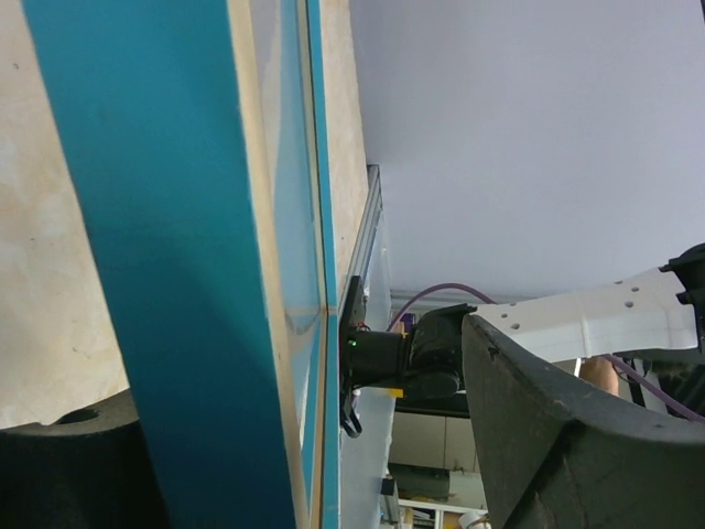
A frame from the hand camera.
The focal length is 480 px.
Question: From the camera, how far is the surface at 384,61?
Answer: 60.8 cm

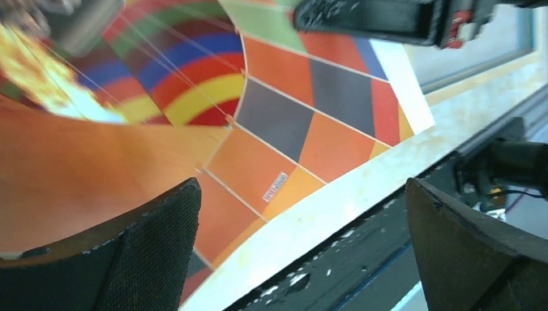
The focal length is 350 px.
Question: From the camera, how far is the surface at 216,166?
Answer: 24.1 cm

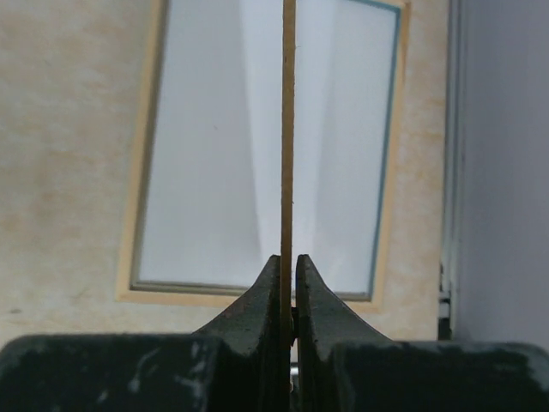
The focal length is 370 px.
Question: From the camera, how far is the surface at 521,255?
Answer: 46.5 cm

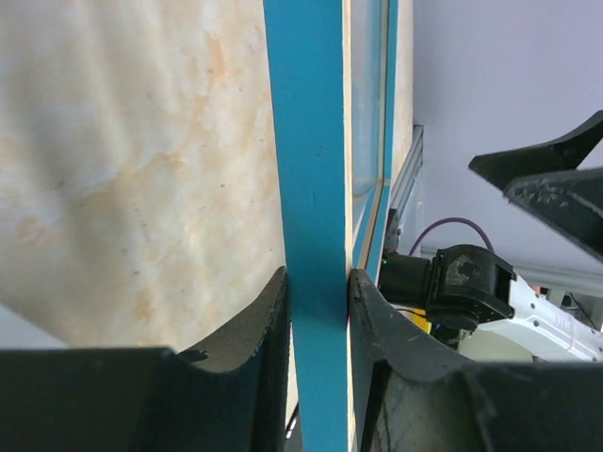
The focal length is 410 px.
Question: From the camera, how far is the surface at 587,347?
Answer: 45.2 cm

